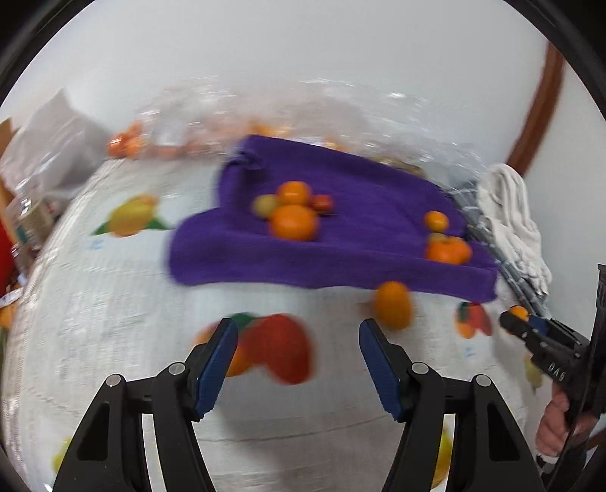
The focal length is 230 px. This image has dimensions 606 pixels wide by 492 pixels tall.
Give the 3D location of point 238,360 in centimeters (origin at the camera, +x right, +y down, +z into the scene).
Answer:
(-3.9, 6.4, 13.9)

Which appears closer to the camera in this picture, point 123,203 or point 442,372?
point 442,372

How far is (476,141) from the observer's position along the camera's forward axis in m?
0.42

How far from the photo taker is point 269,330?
0.518 feet

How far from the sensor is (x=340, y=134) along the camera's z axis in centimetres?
33.2

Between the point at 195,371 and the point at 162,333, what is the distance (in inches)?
3.38

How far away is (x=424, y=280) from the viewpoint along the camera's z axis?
0.21 m

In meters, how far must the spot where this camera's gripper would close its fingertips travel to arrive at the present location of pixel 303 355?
0.04

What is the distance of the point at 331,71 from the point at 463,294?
41.1 cm

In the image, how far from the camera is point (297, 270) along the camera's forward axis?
0.583ft

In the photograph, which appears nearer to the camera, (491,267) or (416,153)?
(491,267)

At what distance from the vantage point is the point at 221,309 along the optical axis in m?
0.16

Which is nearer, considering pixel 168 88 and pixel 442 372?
pixel 442 372

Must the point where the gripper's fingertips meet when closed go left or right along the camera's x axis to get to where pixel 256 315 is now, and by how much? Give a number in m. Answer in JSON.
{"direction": "left", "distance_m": 0.031}

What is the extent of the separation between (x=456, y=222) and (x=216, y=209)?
333mm

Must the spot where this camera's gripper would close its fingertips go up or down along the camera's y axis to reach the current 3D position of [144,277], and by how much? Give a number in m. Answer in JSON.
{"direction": "up", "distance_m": 0.023}

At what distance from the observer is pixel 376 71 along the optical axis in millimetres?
308

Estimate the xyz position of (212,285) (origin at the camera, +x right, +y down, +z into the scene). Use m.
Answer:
(-0.066, 0.018, 0.169)

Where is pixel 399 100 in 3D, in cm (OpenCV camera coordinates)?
(17.3, -28.0, 30.2)

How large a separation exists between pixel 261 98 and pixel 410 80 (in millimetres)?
298

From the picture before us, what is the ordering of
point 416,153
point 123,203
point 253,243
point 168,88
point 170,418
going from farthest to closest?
point 416,153
point 168,88
point 123,203
point 253,243
point 170,418

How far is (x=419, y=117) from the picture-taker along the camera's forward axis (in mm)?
319

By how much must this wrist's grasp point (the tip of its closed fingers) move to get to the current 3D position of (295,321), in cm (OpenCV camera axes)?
(-0.3, 0.9, 3.8)

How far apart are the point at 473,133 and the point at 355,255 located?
55.9cm

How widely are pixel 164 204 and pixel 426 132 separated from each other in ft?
1.44

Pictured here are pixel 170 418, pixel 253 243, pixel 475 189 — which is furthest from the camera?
pixel 475 189

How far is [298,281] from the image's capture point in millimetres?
185
